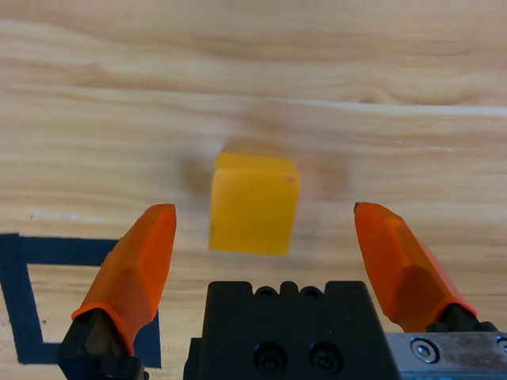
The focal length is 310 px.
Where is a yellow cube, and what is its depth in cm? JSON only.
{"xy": [256, 188], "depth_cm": 13.8}
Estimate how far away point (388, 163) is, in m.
0.173
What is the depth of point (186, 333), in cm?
21.2
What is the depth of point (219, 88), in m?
0.160
